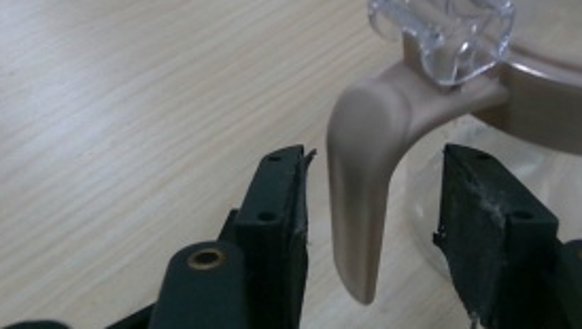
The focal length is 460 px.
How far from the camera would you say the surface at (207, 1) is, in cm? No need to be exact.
29 centimeters.
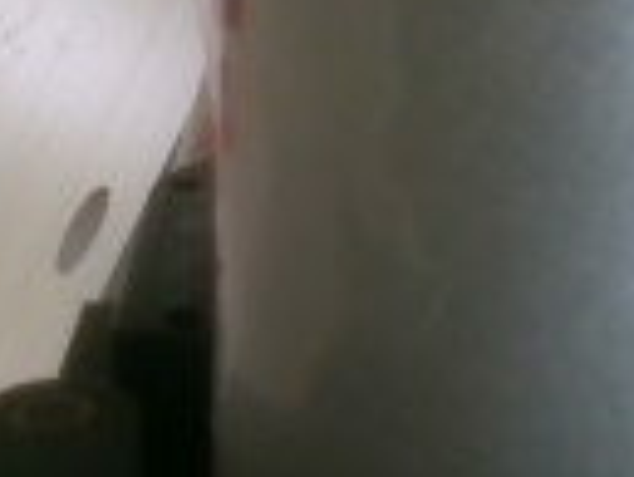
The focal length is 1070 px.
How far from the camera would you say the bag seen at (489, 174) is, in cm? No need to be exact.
6 centimeters.
